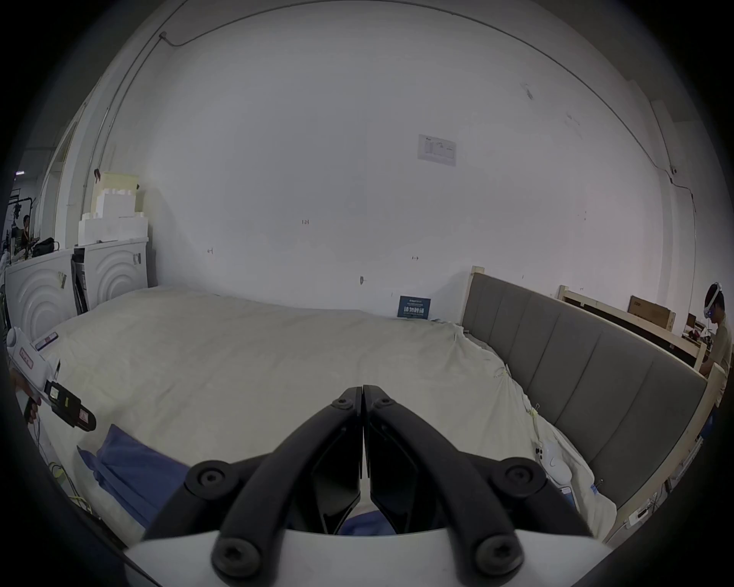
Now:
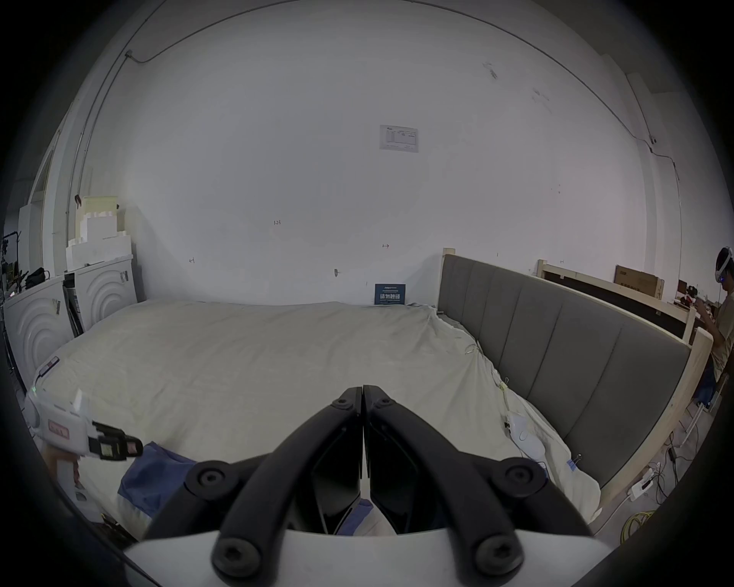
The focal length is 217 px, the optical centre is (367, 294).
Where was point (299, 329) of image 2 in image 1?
[322, 337]
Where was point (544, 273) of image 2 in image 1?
[565, 299]
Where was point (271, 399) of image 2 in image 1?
[294, 414]
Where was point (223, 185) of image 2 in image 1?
[251, 177]
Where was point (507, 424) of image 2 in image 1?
[539, 450]
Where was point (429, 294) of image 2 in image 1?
[453, 311]
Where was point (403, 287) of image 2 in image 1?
[428, 301]
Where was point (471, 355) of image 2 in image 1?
[500, 379]
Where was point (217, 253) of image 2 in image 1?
[238, 246]
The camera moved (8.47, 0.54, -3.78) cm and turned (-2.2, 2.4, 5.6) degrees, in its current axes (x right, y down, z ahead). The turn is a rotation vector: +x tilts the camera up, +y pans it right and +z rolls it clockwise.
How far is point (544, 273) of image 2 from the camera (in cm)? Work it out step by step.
Match in image 1: (565, 299)
Lens distortion: too large to triangulate
Depth by eye ≈ 124.5 cm
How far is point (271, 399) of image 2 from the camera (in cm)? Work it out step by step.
Match in image 1: (294, 414)
Lens distortion: too large to triangulate
Depth by eye ≈ 46.4 cm
